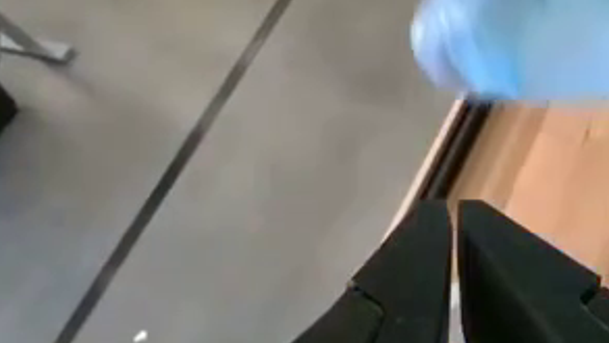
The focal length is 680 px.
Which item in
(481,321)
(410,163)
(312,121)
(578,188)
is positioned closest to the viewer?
(481,321)

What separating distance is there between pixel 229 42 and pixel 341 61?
22.19 inches

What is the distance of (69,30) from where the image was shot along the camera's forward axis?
3179 mm

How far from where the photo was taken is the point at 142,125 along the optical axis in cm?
247.8

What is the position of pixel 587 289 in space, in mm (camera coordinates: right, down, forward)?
(31, 13, 71)

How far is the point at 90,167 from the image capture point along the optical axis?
8.223 feet

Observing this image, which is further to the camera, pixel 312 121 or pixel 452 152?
pixel 312 121

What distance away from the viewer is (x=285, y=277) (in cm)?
175.3

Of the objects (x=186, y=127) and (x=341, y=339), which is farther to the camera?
(x=186, y=127)

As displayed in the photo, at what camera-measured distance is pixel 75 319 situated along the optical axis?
2.114m

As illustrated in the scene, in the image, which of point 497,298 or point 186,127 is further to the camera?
point 186,127

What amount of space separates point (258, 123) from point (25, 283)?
0.940 metres

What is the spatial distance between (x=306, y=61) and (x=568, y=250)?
1710 mm

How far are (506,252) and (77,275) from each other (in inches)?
89.46

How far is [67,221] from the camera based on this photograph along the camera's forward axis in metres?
2.404

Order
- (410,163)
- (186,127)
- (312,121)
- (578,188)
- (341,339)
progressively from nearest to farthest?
(341,339)
(578,188)
(410,163)
(312,121)
(186,127)

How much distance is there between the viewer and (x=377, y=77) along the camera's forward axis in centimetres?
194.8

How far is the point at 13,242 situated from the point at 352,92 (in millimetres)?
1355

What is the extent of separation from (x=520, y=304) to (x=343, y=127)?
1.856 m

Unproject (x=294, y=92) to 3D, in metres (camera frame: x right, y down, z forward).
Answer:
(-0.028, -0.250, 2.119)

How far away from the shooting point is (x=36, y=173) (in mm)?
2677

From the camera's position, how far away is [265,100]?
2.178 meters

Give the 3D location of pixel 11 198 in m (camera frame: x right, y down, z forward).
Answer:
(-1.084, 0.093, 2.673)
